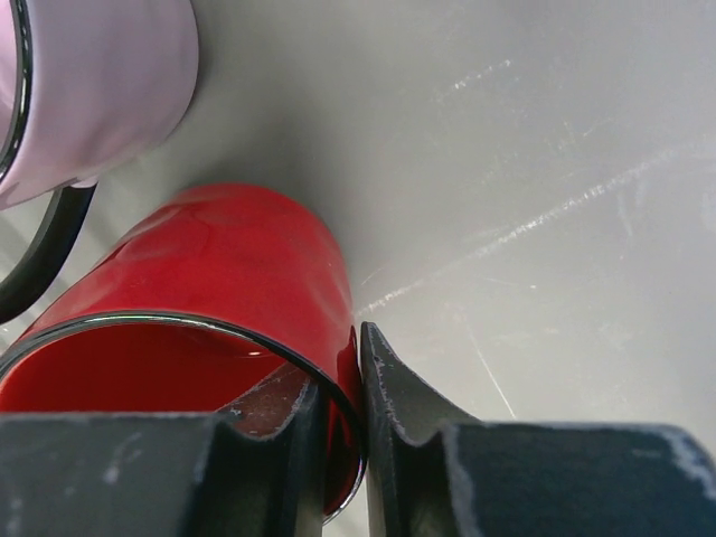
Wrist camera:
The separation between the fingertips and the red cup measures 2.5 inches.
